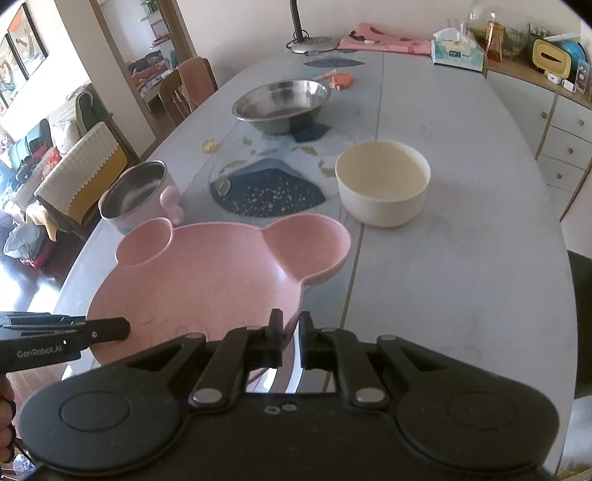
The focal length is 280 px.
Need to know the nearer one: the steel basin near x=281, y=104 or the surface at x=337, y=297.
The surface at x=337, y=297.

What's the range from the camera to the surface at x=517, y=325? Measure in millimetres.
212 mm.

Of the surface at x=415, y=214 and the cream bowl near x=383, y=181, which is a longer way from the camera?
The cream bowl near x=383, y=181.

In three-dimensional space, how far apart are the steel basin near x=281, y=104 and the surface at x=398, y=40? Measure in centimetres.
74.4 cm.

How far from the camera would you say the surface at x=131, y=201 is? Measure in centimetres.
40.3 cm.

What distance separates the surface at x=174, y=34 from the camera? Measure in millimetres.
1980 mm.

